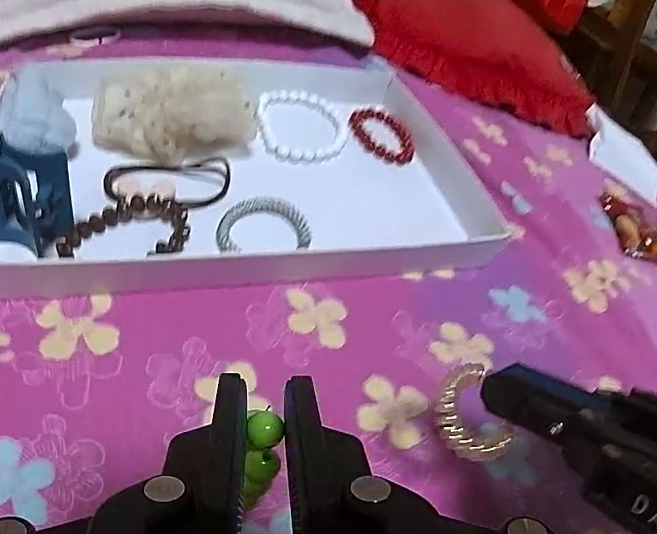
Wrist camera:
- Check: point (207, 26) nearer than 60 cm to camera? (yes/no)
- Yes.
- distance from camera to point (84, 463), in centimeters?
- ~19.3 cm.
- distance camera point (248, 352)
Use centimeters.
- ~25.6 cm.
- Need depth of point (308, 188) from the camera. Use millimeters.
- ~354 mm.
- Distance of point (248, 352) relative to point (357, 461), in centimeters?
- ~16.9 cm.
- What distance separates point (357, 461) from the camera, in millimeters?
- ~94 mm.
